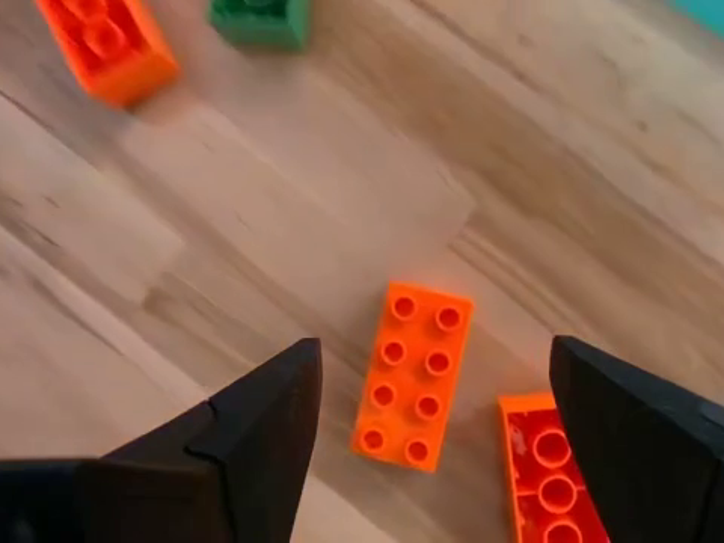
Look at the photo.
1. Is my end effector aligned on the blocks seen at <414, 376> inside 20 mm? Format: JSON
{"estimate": false}
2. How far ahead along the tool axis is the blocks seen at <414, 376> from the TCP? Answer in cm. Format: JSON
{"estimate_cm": 5.5}
